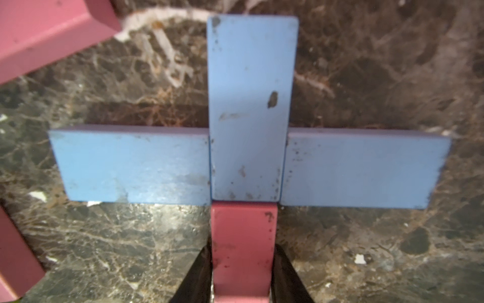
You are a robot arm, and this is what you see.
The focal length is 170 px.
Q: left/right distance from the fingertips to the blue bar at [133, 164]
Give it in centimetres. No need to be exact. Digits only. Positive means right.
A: -4
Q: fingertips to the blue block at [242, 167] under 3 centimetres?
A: No
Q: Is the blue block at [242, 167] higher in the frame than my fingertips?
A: Yes
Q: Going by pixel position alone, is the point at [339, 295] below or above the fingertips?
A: Below
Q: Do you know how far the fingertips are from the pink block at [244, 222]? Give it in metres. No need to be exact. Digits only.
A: 0.03
